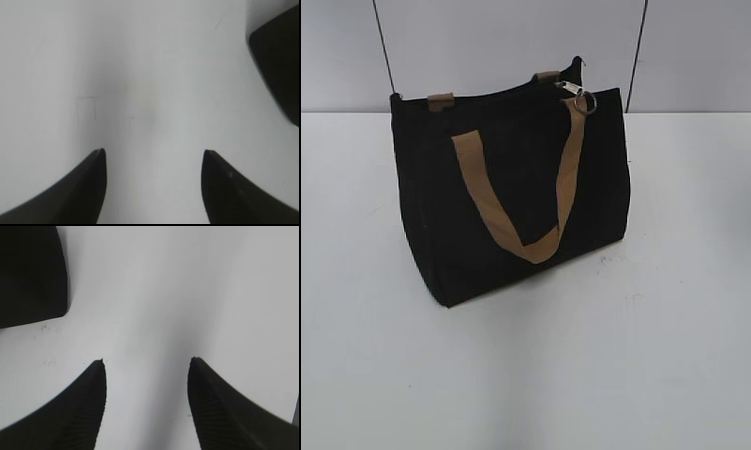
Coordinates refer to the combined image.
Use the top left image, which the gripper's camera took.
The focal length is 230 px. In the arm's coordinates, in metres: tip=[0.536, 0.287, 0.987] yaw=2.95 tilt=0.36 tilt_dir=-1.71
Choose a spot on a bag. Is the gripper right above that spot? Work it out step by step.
Bag: at (277, 60)
Where the gripper would land: (155, 127)
Gap right in the image ≈ 0.170 m
Gap up in the image ≈ 0.097 m
Image right, in the arm's axes = (cos(yaw), sin(yaw)) = (cos(2.95), sin(2.95)) = (-0.982, 0.190)
Image up, in the arm's axes = (-sin(yaw), cos(yaw)) = (-0.190, -0.982)
Move = gap right * image right + gap up * image up = 0.170 * (-0.982, 0.190) + 0.097 * (-0.190, -0.982) = (-0.185, -0.063) m
New position = tip + move = (0.536, 0.287) + (-0.185, -0.063) = (0.351, 0.224) m
Distance to move = sqrt((-0.185)^2 + (-0.063)^2) = 0.195 m
Lined up (within 0.02 m)? 0.195 >= 0.02, so no
